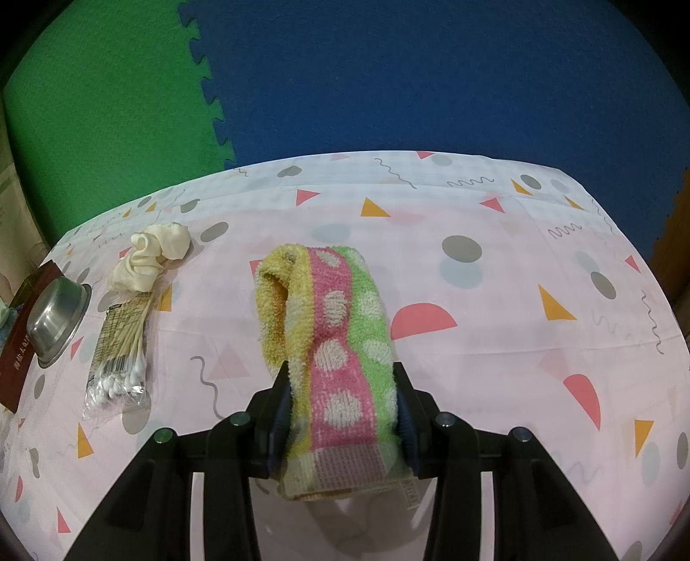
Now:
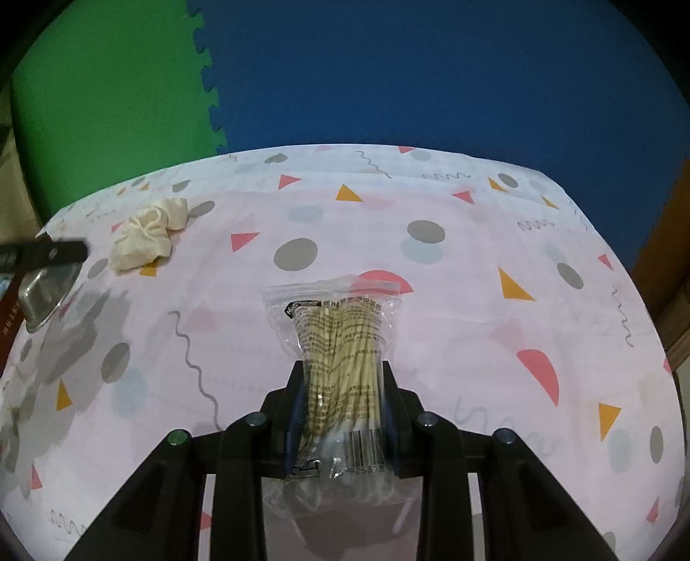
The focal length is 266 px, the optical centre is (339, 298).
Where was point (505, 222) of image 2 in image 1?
[537, 231]
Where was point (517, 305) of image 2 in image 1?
[560, 327]
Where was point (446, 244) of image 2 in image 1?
[483, 263]
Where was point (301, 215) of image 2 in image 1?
[325, 236]
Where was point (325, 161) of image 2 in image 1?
[343, 171]
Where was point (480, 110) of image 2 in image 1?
[497, 109]
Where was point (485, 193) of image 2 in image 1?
[512, 198]
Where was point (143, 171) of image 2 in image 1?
[149, 190]
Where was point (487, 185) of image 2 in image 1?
[512, 189]
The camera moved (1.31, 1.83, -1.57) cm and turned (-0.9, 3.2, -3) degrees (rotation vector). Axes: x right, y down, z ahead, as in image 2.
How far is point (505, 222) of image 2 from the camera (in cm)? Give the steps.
In image 1: (537, 231)
Lens distortion: too large to triangulate
Depth by eye ~ 21.1 cm
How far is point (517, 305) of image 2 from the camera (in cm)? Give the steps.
In image 1: (560, 327)
Lens distortion: too large to triangulate
Depth by eye ~ 14.7 cm
